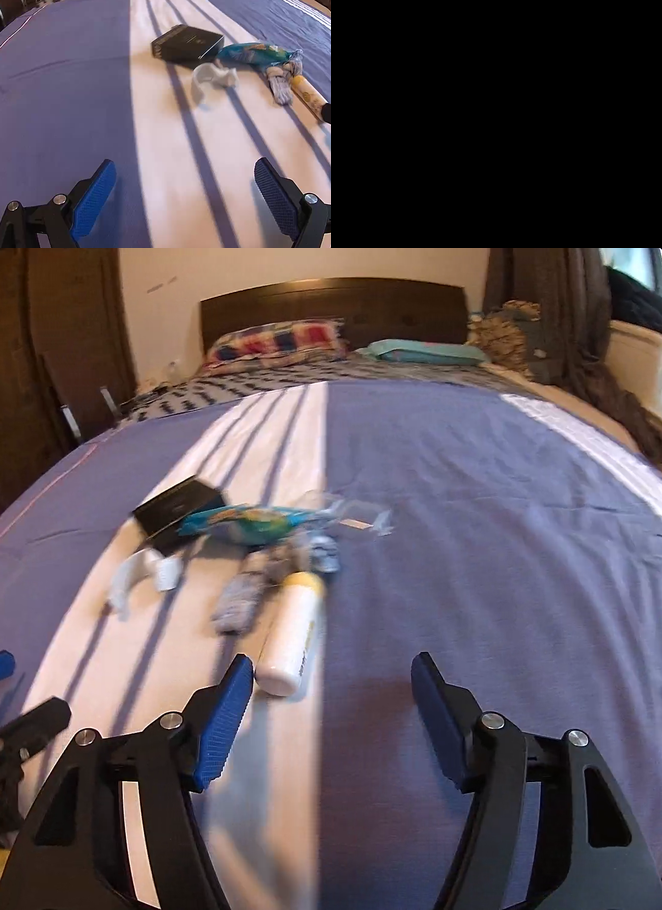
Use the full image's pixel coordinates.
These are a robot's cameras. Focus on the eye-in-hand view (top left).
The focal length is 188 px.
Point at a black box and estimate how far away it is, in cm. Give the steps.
Pixel: (187, 44)
Edge pixels: (156, 38), (217, 54)
Apparent size = √((217 - 156)² + (54 - 38)²) = 63 px
True size ≈ 7.9 cm
Depth = focal length × true size / apparent size = 188 × 7.9 / 63 = 23.6 cm
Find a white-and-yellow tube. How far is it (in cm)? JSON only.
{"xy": [307, 96], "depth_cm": 17.2}
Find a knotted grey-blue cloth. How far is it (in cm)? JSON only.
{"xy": [280, 84], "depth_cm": 18.8}
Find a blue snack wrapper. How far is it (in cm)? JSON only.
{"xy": [250, 53], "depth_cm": 20.6}
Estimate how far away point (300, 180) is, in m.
0.122
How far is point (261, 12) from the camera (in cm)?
40.9
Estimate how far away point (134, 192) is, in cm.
11.8
